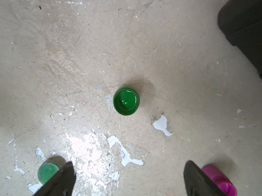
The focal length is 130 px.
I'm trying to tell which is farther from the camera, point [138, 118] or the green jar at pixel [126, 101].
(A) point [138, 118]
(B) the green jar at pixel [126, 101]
(A) point [138, 118]
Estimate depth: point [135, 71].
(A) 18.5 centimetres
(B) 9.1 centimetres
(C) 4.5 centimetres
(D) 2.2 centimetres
(A) 18.5 centimetres
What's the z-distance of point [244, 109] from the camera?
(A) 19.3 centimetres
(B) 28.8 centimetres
(A) 19.3 centimetres
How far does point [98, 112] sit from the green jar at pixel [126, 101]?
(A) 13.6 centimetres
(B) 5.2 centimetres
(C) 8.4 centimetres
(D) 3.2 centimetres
(B) 5.2 centimetres
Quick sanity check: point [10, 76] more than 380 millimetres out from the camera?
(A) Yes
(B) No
(B) No
